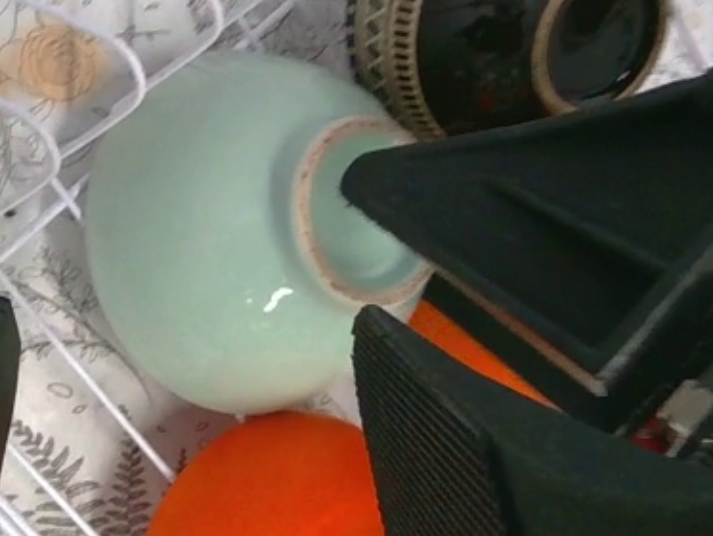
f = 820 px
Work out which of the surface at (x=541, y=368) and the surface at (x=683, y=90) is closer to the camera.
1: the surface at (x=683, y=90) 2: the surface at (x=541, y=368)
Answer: 1
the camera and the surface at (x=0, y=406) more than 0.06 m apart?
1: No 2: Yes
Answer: 2
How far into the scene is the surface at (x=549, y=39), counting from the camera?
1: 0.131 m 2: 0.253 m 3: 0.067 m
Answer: 2
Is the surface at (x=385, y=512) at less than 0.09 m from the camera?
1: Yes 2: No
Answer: 2
